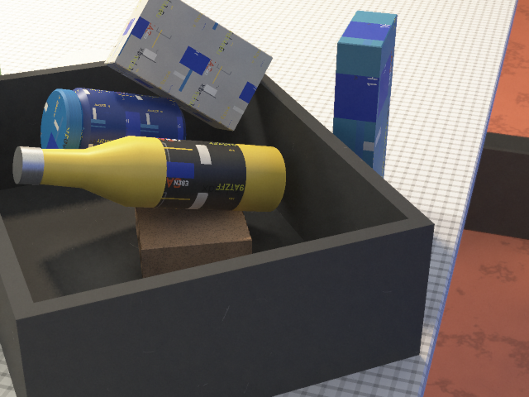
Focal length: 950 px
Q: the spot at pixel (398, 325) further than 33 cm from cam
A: Yes.
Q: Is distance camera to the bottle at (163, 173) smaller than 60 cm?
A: No.
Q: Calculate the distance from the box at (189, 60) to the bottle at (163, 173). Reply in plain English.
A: Going straight from the box at (189, 60) to the bottle at (163, 173) covers 12.2 cm.
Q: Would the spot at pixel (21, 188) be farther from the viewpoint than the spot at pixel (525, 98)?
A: No.
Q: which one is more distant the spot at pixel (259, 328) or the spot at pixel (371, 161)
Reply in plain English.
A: Between the spot at pixel (259, 328) and the spot at pixel (371, 161), the one lying at greater depth is the spot at pixel (371, 161).
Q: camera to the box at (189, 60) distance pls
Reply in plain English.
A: The box at (189, 60) appears at a camera distance of 85.1 cm.
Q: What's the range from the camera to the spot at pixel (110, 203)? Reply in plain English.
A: From where the picture was taken, the spot at pixel (110, 203) is about 94.0 cm away.
